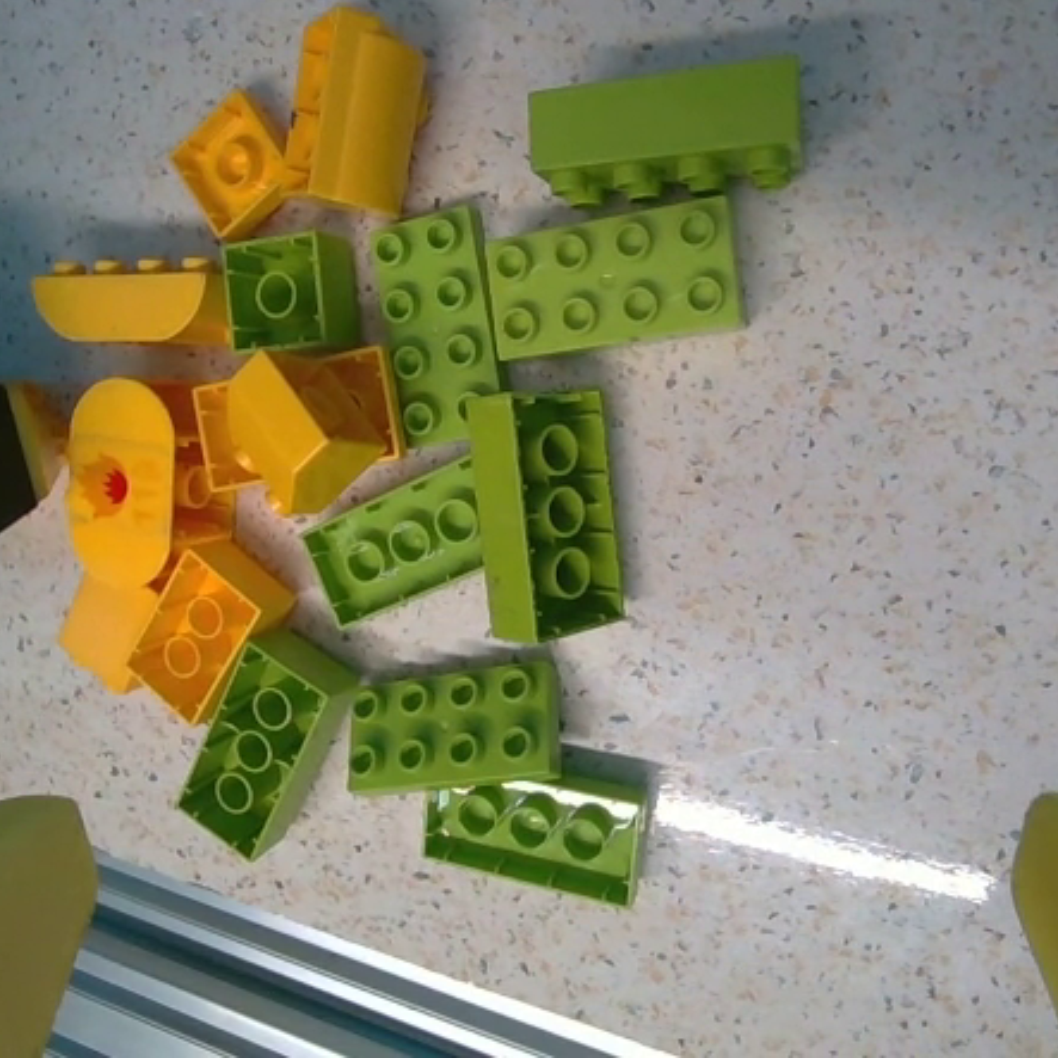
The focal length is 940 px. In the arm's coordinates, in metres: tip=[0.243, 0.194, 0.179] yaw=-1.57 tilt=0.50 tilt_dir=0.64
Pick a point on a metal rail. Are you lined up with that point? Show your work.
Metal rail: pixel (170, 937)
Going straight down, the gripper lands at: (741, 582)
Offset right in the image ≈ -0.203 m
Offset up in the image ≈ -0.138 m
Image right, in the arm's axes = (cos(yaw), sin(yaw)) = (cos(-1.57), sin(-1.57)) = (0.001, -1.000)
Image up, in the arm's axes = (-sin(yaw), cos(yaw)) = (1.000, 0.001)
Move = offset right × image right + offset up × image up = -0.203 × (0.001, -1.000) + (-0.138) × (1.000, 0.001) = (-0.138, 0.203) m
Goal = tip + move = (0.243, 0.194) + (-0.138, 0.203) = (0.105, 0.397) m
Length of the move = √((-0.138)² + 0.203²) = 0.245 m
Lined up (within 0.02 m)? 0.245 ≥ 0.02, so no
